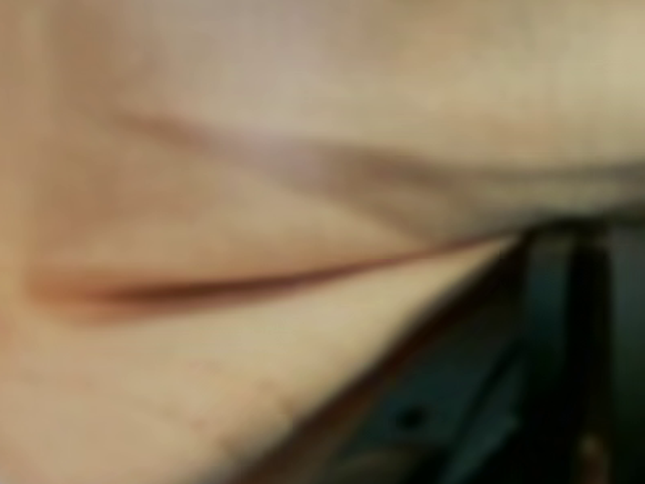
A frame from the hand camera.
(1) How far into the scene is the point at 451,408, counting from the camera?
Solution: Around 8 cm.
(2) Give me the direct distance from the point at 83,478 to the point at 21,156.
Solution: It's about 3 cm.
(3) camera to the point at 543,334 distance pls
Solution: Its depth is about 9 cm.
